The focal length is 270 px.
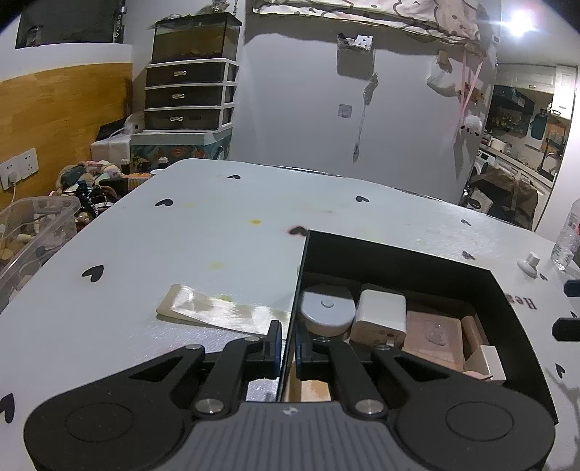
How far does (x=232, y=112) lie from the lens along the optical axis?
1047 millimetres

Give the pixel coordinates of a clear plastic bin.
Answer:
[32,231]

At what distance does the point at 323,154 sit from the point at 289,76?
0.389 meters

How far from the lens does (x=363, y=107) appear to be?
3.253 ft

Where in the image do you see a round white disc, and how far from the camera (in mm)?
(327, 308), 237 mm

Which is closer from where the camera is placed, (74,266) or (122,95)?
(74,266)

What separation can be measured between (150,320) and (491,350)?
0.313m

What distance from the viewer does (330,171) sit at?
1176 millimetres

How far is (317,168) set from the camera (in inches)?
46.31

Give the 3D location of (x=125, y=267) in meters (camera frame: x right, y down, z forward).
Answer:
(-0.185, 0.004, 0.268)

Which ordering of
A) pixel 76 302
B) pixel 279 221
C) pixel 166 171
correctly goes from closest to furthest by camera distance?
pixel 76 302 → pixel 279 221 → pixel 166 171

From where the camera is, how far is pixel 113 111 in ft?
2.976

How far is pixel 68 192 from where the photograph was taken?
24.25 inches

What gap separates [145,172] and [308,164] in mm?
703

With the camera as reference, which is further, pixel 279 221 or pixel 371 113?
pixel 371 113

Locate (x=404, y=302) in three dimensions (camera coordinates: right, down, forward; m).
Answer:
(0.110, 0.036, 0.238)

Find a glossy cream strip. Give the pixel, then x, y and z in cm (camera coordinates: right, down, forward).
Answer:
(218, 311), at (-6.4, 4.3, 23.8)

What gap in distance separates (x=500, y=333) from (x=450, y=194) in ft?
3.951

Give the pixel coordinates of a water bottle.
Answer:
(567, 239)

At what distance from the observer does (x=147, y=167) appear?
0.900 m

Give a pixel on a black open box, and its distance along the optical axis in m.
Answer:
[398, 254], 0.240 m

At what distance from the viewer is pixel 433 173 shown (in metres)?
1.103

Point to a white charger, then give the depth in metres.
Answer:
[380, 315], 0.220 metres
